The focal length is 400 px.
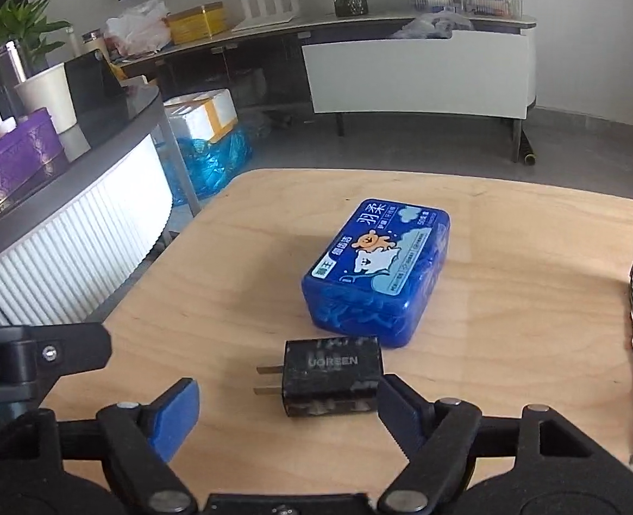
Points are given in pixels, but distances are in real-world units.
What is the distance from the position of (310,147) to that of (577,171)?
878mm

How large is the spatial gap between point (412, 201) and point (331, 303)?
0.141 metres

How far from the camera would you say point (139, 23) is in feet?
3.946

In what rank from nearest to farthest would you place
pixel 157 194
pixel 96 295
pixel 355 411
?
pixel 355 411 → pixel 96 295 → pixel 157 194

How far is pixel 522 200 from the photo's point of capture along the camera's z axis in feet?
0.935

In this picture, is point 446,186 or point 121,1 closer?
point 446,186

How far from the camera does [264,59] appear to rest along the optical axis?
135.2 cm

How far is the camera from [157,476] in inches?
2.29

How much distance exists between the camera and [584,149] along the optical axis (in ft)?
3.737

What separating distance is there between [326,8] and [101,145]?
116.4 cm

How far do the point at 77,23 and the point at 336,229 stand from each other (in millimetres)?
1999

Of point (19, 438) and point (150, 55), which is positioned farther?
point (150, 55)

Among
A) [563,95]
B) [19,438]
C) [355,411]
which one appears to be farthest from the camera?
[563,95]

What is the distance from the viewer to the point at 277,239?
290 millimetres

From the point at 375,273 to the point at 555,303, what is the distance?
0.110 meters

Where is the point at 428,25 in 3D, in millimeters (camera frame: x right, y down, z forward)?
(297, -600, 899)

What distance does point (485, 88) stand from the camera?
0.911 m

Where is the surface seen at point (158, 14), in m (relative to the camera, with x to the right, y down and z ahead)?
(-0.567, -0.927, 1.247)

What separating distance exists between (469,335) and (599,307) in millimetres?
87

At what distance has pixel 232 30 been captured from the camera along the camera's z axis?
4.142 ft

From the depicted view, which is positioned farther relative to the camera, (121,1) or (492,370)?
(121,1)

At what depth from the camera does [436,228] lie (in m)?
0.218

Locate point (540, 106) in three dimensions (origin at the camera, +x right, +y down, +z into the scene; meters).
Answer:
(0.836, -0.569, 1.275)
